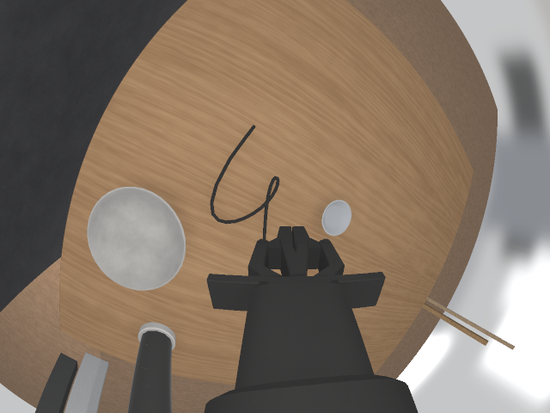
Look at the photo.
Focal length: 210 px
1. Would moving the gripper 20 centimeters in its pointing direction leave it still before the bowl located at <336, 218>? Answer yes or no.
Yes
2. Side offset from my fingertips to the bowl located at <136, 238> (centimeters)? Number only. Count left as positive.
27.3
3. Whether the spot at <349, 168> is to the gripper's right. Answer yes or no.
Yes
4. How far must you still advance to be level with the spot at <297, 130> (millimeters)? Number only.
289
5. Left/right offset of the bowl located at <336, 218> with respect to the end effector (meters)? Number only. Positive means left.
-0.121
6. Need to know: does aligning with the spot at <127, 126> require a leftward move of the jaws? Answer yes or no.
Yes
